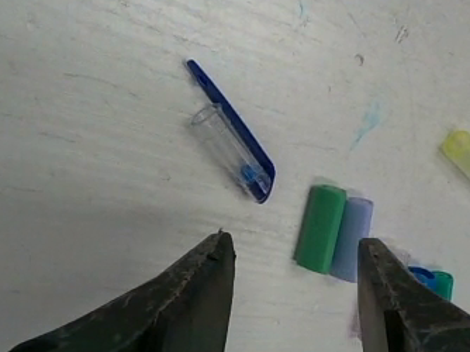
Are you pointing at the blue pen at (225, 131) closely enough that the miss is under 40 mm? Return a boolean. true
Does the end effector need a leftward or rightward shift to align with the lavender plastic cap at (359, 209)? right
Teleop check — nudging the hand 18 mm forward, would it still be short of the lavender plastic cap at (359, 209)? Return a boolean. true
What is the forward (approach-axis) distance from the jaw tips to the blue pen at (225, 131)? around 45 mm
